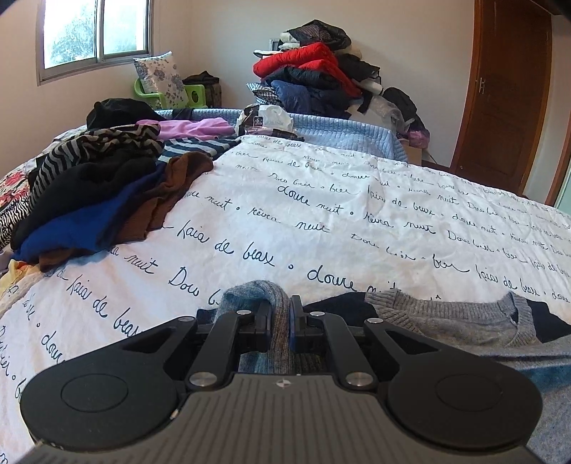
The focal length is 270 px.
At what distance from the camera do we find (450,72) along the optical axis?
1571 millimetres

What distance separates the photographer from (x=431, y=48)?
1.504 m

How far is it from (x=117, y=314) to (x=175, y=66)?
7.376ft

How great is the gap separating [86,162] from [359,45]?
89.00 inches

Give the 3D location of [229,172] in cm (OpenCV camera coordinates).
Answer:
(-8.5, -10.7, 41.4)

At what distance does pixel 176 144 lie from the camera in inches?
22.99

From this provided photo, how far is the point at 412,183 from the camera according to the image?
0.446 metres

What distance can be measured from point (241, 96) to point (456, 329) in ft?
8.570

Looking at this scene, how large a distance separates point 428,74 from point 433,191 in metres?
2.008

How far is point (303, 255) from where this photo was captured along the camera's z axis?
27.1 cm

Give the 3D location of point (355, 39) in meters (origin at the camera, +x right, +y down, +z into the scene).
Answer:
(0.605, -1.654, 1.683)

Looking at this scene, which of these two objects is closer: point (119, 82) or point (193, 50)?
point (119, 82)

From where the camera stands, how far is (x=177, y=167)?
1.235 feet

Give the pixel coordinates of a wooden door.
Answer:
(507, 92)

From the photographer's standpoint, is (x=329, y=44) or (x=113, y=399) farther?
(x=329, y=44)

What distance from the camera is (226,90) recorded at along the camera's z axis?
2284 millimetres

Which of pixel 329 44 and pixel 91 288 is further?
pixel 329 44

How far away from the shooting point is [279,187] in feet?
1.229
